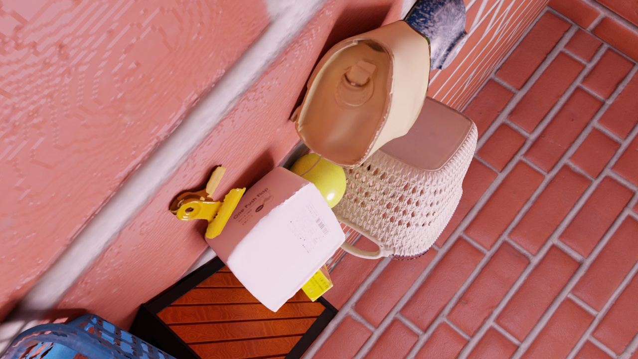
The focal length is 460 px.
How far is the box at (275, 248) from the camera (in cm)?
45.2
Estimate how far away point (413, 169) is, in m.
0.562
